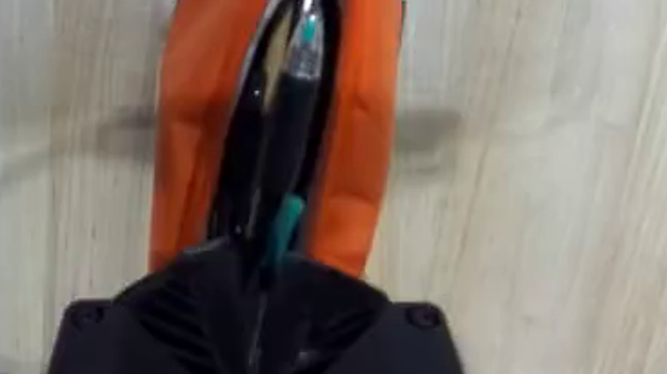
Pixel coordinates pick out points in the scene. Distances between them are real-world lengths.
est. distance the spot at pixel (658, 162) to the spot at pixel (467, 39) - 0.11 metres
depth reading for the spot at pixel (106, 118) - 0.29 metres
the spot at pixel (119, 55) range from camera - 0.29 metres
